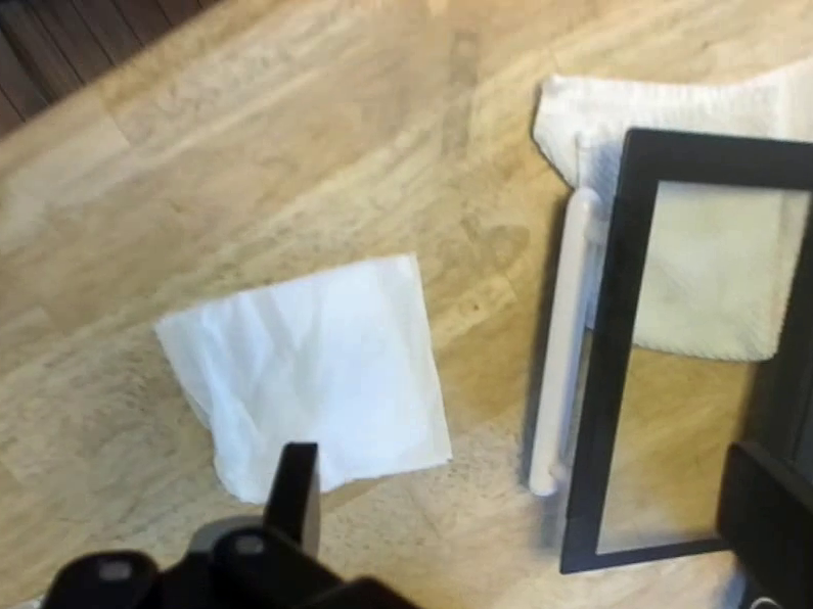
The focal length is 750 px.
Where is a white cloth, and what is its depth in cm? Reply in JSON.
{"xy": [302, 354], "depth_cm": 47.0}
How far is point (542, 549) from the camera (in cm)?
55.7
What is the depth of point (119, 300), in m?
0.455
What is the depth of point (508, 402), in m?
0.515
